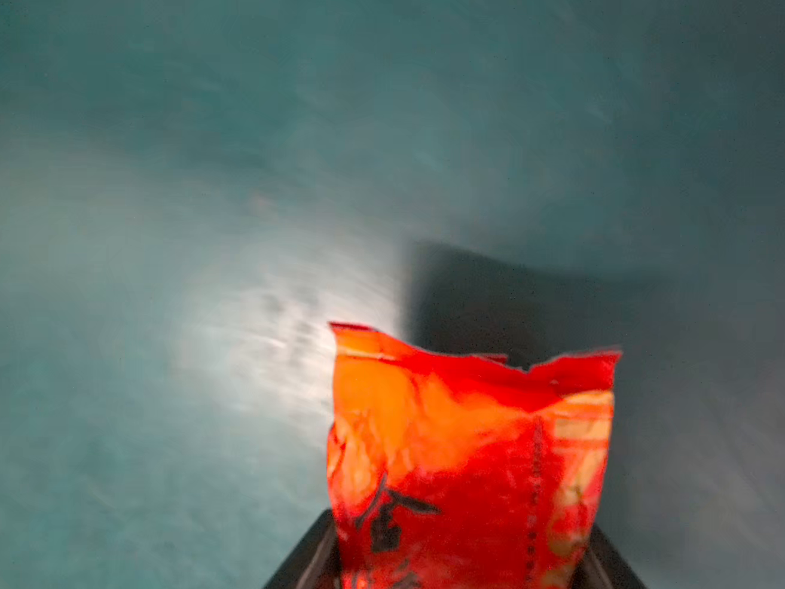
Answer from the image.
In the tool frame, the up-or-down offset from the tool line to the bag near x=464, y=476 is 2.8 cm up.
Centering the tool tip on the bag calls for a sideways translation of 0.4 cm to the right.
